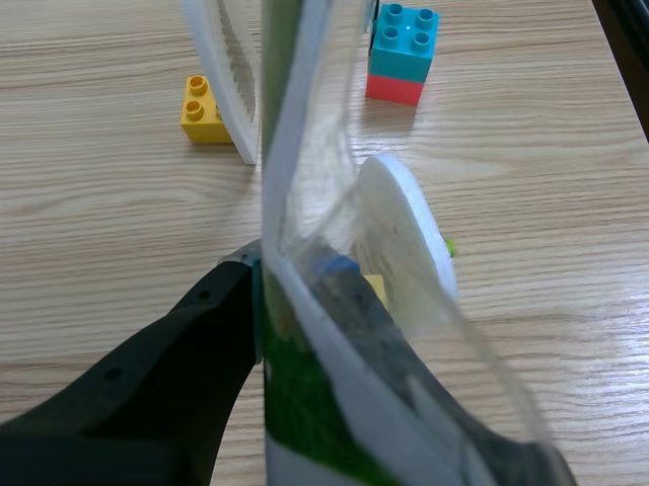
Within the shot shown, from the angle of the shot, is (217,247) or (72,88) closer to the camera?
(217,247)

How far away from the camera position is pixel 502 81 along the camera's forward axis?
250 mm

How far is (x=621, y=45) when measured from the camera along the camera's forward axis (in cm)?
26.4

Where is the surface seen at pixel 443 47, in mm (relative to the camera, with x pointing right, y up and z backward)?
(74, 127, -257)

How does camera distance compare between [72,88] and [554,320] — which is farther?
[72,88]

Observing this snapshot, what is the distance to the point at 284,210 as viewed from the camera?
0.200 meters

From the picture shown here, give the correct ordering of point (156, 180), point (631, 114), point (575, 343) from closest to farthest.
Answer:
point (575, 343) → point (156, 180) → point (631, 114)

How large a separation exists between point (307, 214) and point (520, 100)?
15.7 cm

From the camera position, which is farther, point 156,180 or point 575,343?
point 156,180

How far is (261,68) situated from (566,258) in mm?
203

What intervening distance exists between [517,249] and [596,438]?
0.322ft

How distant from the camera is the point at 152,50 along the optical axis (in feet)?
0.825

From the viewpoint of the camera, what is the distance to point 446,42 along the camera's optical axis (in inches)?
10.19

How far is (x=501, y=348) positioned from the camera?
0.200 m

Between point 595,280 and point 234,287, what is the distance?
0.202 metres

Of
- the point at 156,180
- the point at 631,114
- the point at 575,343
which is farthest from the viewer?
the point at 631,114

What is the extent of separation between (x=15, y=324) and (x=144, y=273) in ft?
0.220

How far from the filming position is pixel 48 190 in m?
0.220

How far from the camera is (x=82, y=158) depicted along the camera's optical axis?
22.7 centimetres

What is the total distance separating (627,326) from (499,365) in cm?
7.9

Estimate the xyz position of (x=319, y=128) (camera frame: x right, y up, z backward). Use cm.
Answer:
(-0.6, 6.2, -21.9)

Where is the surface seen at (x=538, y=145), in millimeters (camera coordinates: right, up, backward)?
(125, 58, -236)

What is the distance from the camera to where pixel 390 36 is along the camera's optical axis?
21.2 cm
